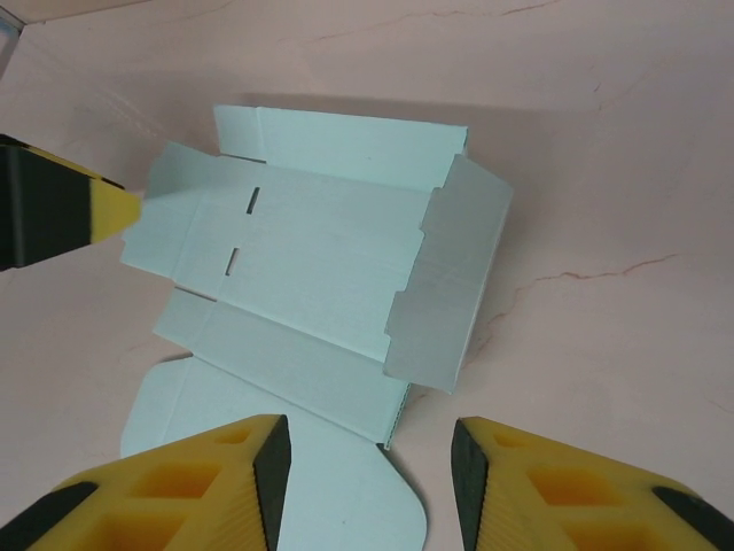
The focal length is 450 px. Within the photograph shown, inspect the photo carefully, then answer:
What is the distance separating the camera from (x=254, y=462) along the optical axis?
0.231 ft

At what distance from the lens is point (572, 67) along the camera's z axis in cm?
25.0

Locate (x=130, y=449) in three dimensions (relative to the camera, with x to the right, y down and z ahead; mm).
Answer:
(-161, 120, 307)

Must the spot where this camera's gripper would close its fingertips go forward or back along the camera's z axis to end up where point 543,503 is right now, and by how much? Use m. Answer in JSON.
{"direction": "back", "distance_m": 0.035}

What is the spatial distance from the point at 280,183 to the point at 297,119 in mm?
49

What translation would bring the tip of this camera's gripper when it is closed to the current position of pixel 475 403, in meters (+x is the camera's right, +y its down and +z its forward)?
(0.054, 0.030, 0.131)

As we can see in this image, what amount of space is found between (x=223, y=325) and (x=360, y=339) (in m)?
0.103

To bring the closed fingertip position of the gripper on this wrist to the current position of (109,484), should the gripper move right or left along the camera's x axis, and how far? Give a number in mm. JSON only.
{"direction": "left", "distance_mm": 37}

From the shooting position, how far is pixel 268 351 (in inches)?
11.15

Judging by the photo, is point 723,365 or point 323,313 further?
point 323,313

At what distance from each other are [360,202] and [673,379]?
18.8 cm

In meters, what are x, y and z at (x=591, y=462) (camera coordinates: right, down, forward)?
(0.035, 0.029, 0.070)

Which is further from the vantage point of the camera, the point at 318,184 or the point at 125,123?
the point at 125,123

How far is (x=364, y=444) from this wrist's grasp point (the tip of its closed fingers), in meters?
0.159

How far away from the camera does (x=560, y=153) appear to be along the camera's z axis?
0.241 meters

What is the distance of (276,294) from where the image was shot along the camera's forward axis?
29.2 centimetres

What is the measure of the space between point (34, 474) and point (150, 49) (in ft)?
1.245

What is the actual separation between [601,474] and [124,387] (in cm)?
33.8

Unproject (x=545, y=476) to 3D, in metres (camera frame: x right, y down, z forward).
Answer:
(0.028, 0.032, 0.070)

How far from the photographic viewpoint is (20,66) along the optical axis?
529mm

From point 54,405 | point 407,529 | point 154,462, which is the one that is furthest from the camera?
point 54,405

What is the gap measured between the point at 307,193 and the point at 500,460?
25.5cm

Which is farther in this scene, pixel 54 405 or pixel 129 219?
pixel 54 405

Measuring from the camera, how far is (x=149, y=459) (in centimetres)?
7.0

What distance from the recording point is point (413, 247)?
26.2 cm

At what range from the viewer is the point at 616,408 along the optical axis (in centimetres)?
20.1

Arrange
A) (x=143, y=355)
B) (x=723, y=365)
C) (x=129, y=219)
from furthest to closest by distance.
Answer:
(x=143, y=355) > (x=129, y=219) > (x=723, y=365)
